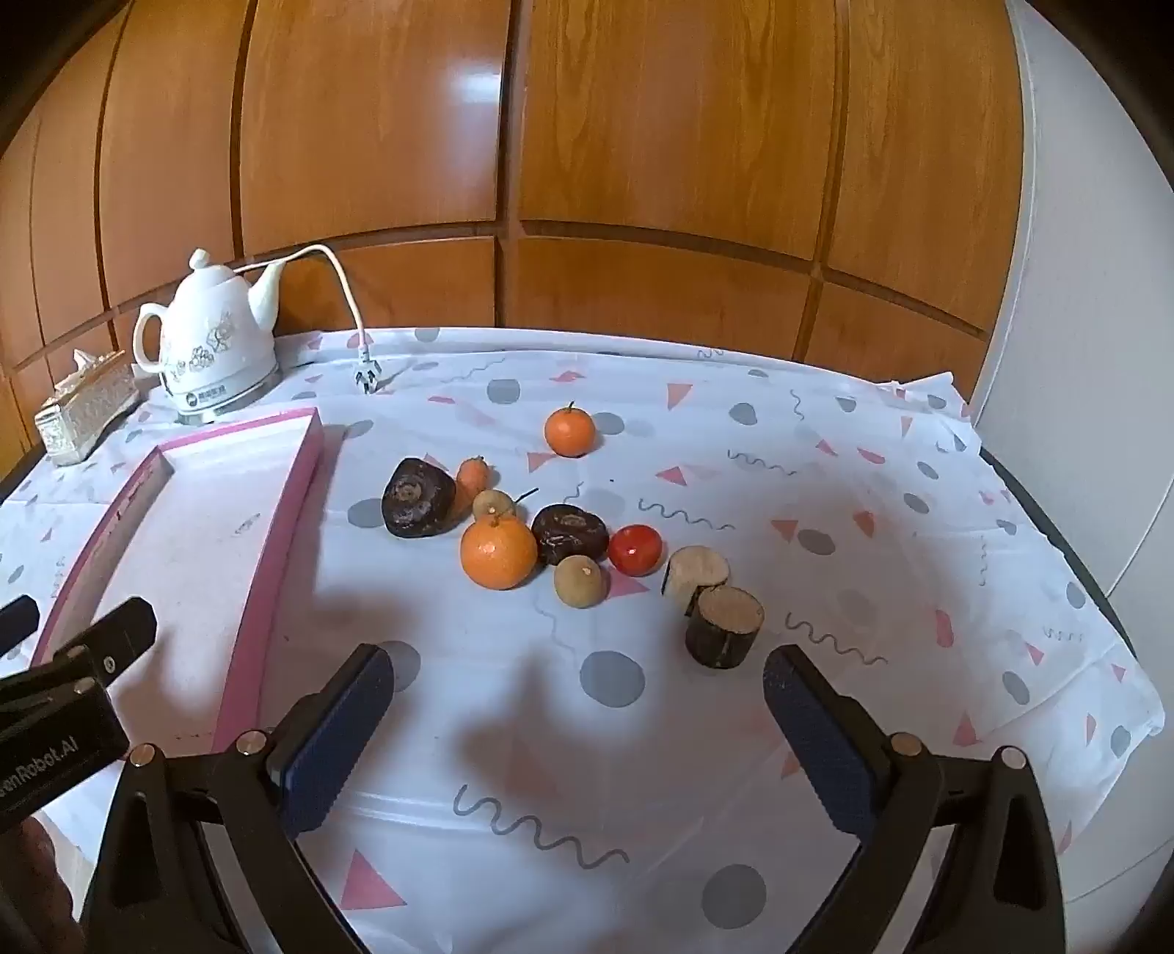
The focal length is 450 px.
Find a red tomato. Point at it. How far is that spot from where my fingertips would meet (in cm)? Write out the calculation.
Where the fingertips would meet: pixel (580, 635), depth ≈ 12.9 cm
Red tomato: pixel (634, 549), depth ≈ 24.7 cm
Ahead = object depth − fingertip depth = 24.7 − 12.9 = 11.8 cm
Right of the fingertips ≈ 3.0 cm
Down from the fingertips ≈ -1.6 cm
Straight-line distance = √(ahead² + right² + down²) = √(11.8² + 3.0² + (-1.6)²) = 12.3 cm
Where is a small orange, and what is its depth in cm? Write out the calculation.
Position in the image: (570, 431)
Opposite edges: (562, 408), (579, 457)
Size in the image = √((579 − 562)² + (457 − 408)²) = 52 px
Actual size ≈ 4.0 cm
Distance = focal length × actual size / size in the image = 450 × 4.0 / 52 = 34.6 cm
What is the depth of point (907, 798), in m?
0.047
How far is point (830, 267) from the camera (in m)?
0.449
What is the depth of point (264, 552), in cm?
19.4
